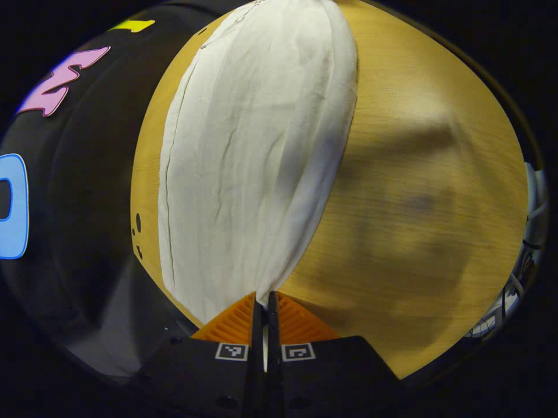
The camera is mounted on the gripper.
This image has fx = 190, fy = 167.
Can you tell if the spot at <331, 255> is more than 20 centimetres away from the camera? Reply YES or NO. NO.
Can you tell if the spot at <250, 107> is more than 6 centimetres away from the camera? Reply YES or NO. YES.
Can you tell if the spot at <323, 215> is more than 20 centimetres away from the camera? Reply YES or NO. NO.
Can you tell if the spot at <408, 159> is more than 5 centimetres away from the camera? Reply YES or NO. YES.
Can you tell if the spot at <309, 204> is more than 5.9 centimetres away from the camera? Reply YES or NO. YES.
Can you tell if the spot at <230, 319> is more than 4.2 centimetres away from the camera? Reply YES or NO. YES.
